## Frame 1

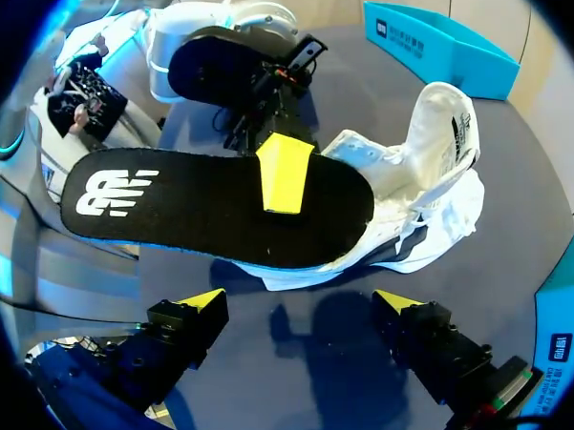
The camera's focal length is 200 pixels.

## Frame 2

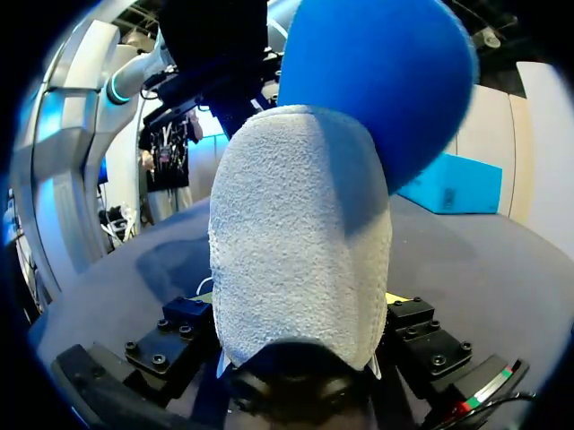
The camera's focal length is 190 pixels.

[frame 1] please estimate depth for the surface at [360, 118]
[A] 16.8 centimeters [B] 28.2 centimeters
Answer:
[B] 28.2 centimeters
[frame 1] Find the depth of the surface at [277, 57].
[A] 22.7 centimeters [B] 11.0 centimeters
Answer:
[B] 11.0 centimeters
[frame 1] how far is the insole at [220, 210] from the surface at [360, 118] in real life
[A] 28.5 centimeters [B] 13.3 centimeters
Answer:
[A] 28.5 centimeters
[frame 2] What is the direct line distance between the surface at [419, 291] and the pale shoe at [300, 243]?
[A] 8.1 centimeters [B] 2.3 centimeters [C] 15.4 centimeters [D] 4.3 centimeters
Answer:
[C] 15.4 centimeters
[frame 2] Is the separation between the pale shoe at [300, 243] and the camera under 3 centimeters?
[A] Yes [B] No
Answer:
[B] No
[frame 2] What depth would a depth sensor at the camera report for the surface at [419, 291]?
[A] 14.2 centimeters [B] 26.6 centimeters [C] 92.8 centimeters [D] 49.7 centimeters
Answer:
[A] 14.2 centimeters
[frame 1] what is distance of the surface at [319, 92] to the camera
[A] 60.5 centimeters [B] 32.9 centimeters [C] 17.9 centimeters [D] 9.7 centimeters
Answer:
[B] 32.9 centimeters
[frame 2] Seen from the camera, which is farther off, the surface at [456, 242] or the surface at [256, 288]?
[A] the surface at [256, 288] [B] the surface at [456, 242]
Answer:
[B] the surface at [456, 242]
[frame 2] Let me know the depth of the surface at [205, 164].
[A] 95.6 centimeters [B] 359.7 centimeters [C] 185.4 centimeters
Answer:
[C] 185.4 centimeters
